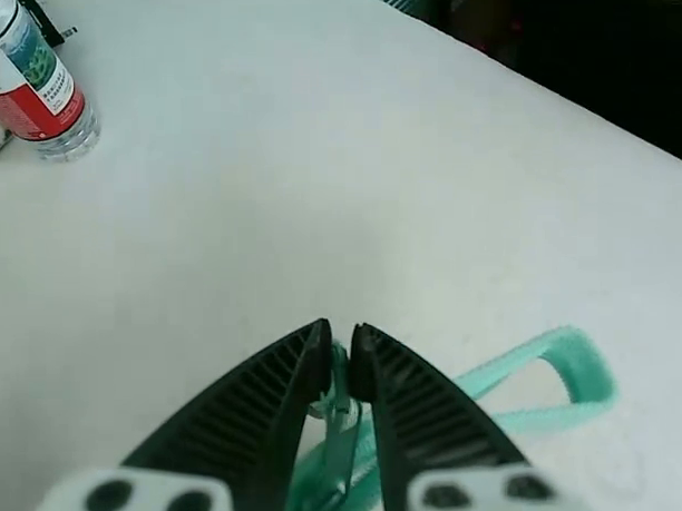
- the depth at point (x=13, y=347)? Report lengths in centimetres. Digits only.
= 35.4
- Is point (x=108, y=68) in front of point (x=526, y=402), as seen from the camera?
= no
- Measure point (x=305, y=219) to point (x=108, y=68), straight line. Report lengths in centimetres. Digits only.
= 22.7
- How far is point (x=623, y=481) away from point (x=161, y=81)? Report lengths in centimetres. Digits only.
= 45.7
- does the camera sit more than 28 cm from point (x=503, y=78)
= yes
